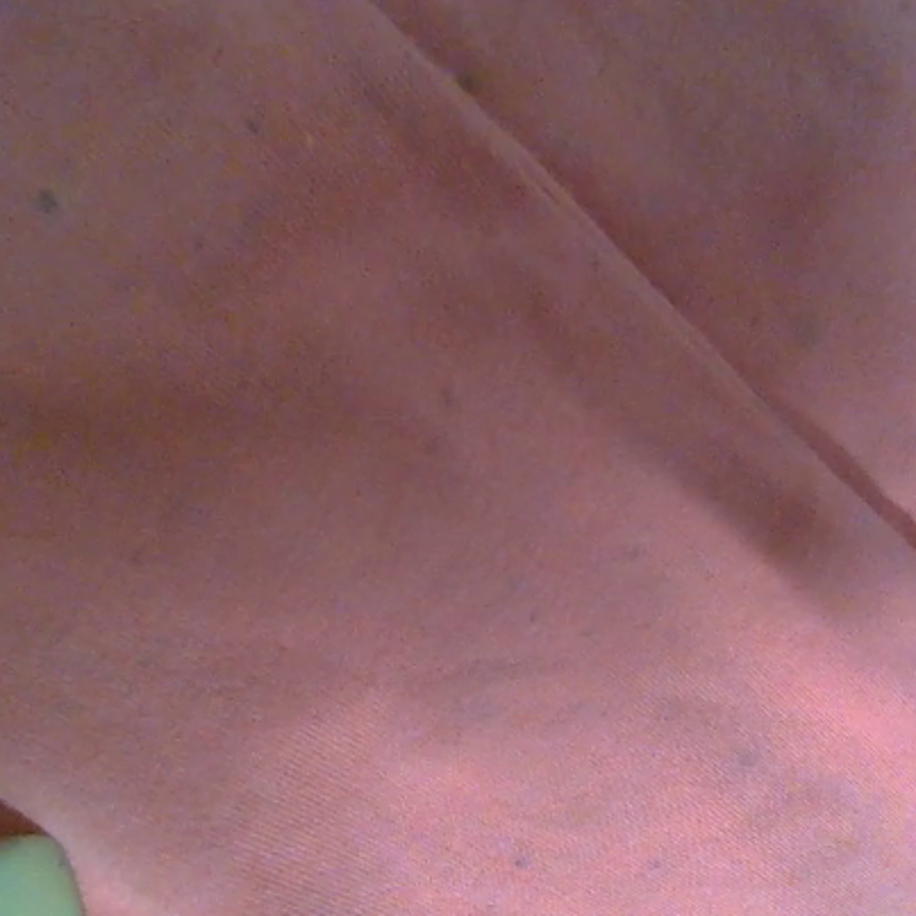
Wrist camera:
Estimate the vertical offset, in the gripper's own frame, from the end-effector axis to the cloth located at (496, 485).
3.2 cm up
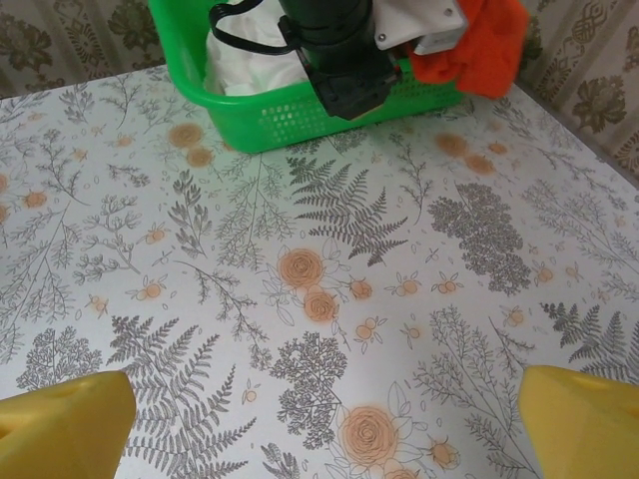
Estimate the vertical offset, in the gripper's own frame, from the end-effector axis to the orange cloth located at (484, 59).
7.1 cm up
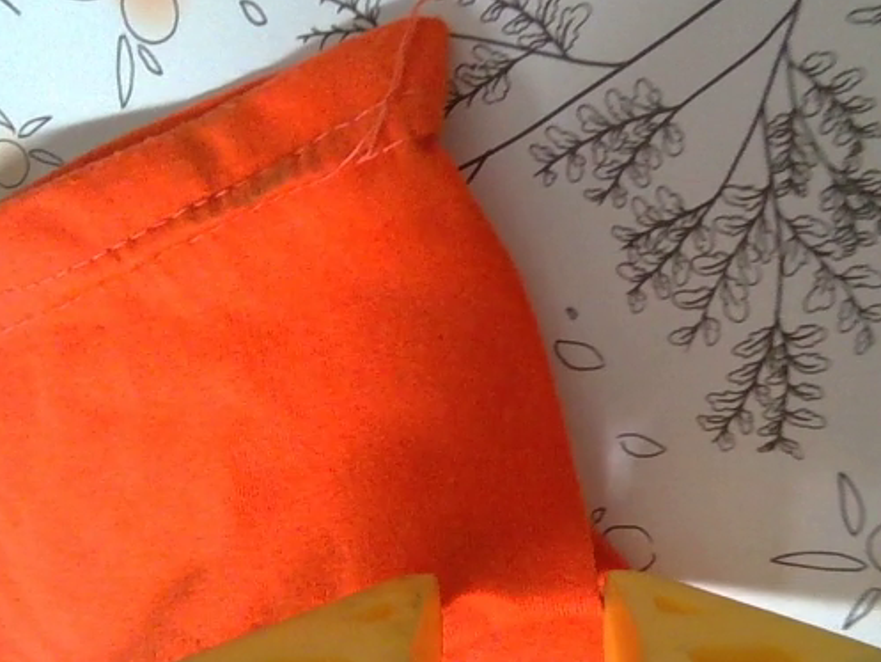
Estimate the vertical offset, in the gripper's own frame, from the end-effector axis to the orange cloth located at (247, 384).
2.1 cm up
